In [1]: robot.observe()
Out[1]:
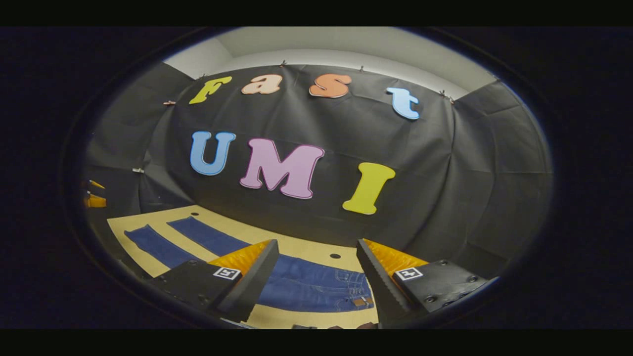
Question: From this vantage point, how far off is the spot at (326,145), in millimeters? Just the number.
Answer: 638

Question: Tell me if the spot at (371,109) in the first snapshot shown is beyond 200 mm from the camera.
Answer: yes

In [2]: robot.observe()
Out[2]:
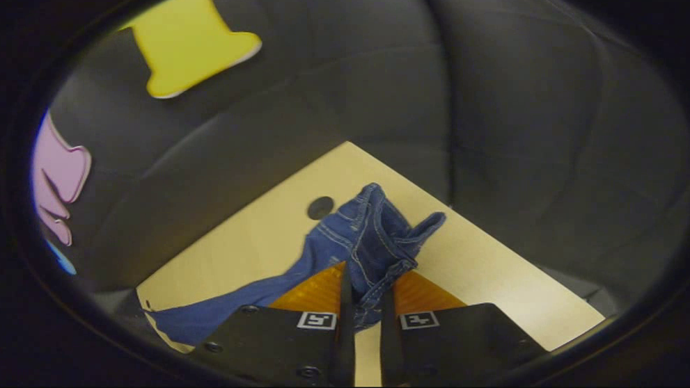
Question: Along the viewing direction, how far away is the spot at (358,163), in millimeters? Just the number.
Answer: 364

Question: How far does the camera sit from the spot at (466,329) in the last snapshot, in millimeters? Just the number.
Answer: 50

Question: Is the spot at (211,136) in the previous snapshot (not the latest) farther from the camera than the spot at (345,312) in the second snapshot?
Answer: yes

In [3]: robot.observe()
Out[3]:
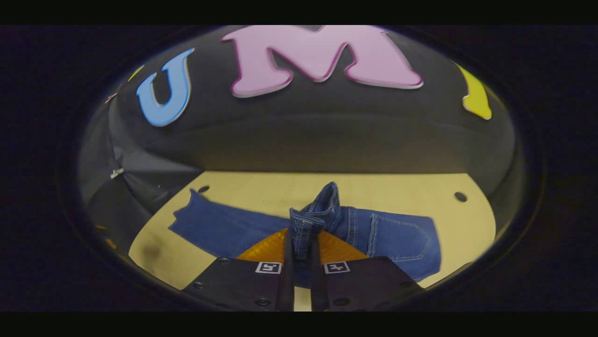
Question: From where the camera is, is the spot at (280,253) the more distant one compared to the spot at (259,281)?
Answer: yes

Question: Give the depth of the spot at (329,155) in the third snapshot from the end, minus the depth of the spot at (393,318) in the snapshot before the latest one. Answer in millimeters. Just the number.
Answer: 575

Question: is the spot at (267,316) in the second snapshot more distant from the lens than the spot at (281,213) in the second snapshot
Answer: no

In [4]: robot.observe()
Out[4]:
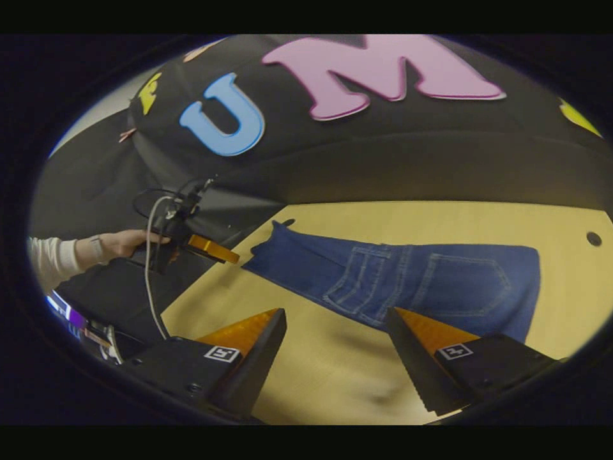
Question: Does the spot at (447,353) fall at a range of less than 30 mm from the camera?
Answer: no

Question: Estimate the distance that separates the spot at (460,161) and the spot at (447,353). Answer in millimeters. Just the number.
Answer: 386

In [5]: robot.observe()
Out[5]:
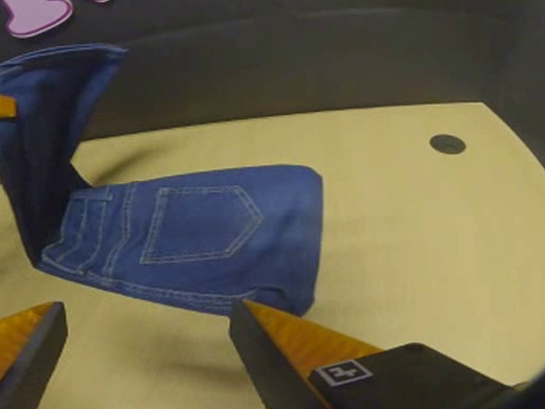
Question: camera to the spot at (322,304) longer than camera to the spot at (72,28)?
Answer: no

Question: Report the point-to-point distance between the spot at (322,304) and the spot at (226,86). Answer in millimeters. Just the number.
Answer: 389

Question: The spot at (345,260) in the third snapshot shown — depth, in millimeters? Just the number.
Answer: 77

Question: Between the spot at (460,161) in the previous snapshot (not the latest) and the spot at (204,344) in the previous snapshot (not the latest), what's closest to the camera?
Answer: spot at (204,344) in the previous snapshot (not the latest)

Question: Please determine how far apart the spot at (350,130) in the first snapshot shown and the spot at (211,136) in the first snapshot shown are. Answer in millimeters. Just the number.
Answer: 771

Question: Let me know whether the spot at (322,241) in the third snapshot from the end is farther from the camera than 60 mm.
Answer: yes

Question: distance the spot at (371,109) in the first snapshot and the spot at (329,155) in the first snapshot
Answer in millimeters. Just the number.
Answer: 338

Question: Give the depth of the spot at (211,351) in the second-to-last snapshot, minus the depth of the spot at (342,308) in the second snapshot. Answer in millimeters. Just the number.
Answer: -20

